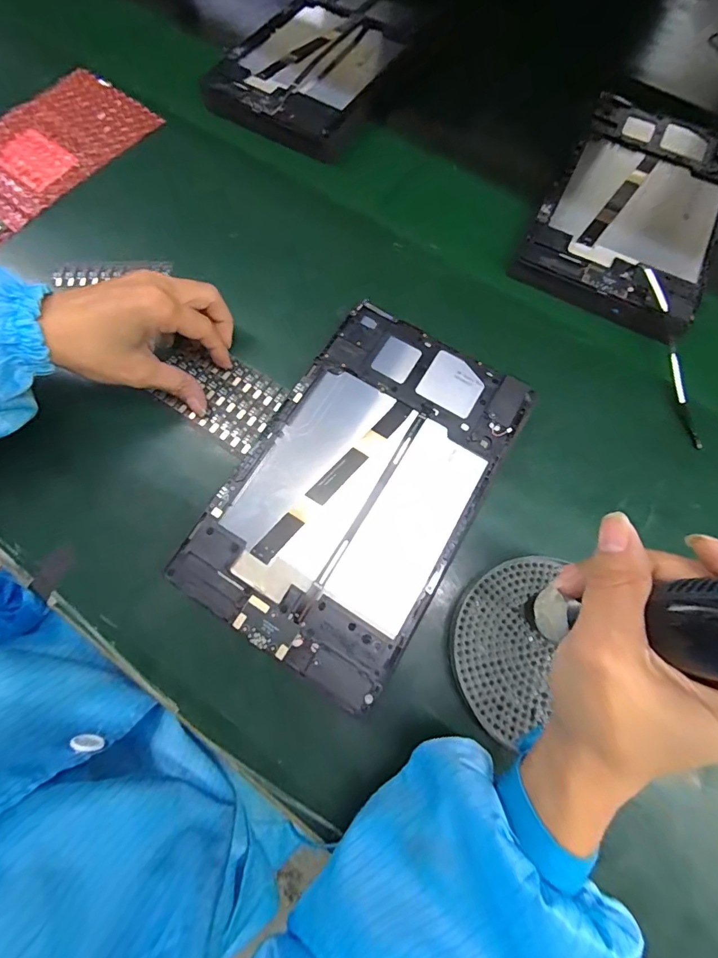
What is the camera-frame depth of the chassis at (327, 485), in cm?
30.3
